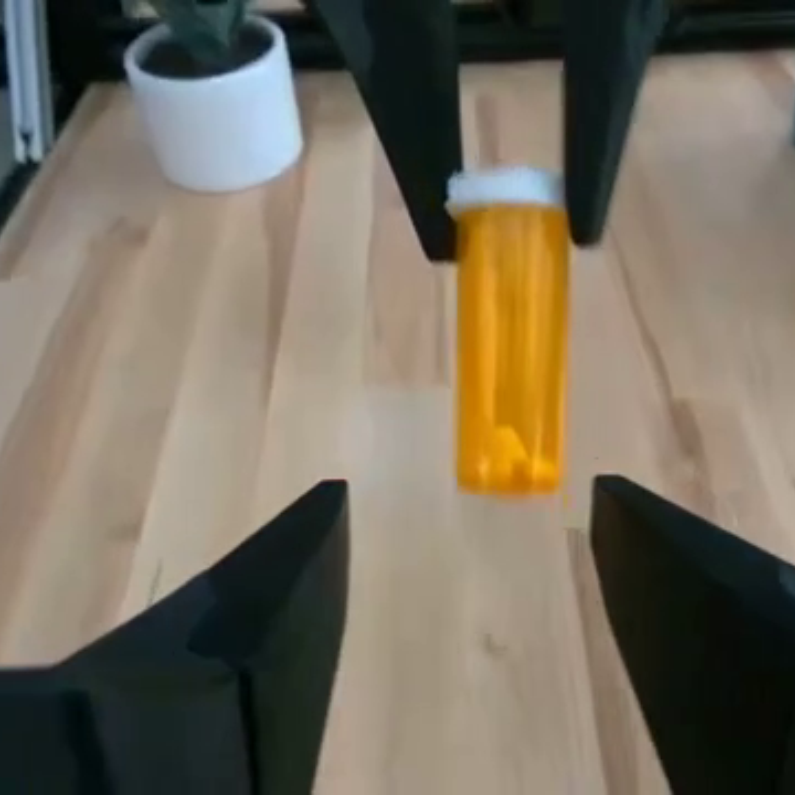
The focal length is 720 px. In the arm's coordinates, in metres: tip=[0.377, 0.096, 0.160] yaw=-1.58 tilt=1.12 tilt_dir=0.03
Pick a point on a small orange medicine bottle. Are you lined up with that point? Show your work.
Small orange medicine bottle: at (502, 199)
Spot straight below the gripper: below the picture
Gap right in the picture: about 0.006 m
Gap up in the picture: about 0.056 m
Picture right, in the arm's axes = (cos(yaw), sin(yaw)) = (cos(-1.58), sin(-1.58)) = (-0.009, -1.000)
Picture up, in the arm's axes = (-sin(yaw), cos(yaw)) = (1.000, -0.009)
Move = gap right * picture right + gap up * picture up = 0.006 * (-0.009, -1.000) + 0.056 * (1.000, -0.009) = (0.056, -0.007) m
Target = tip + move = (0.377, 0.096) + (0.056, -0.007) = (0.433, 0.089) m
Length of the move = sqrt(0.056^2 + (-0.007)^2) = 0.056 m
Lined up (within 0.02 m)? 0.056 >= 0.02, so no
